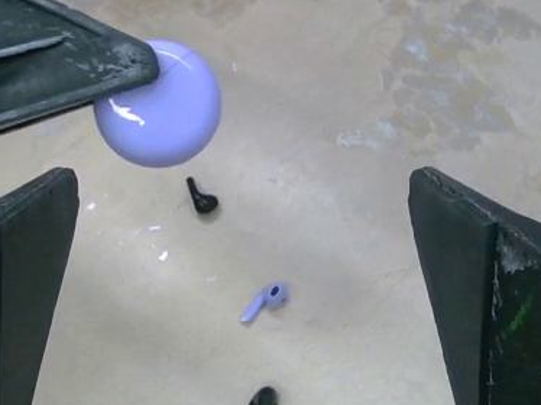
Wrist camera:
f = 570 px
Is the round lavender disc at 158,123 left or right of the robot hand? Hmm, left.
How should I move, left or right, to get my gripper in line with the lavender earbud at 274,297? The lavender earbud at 274,297? right.
what sideways move puts the gripper in line with the black earbud at 263,402? Approximately 1.1 cm right.
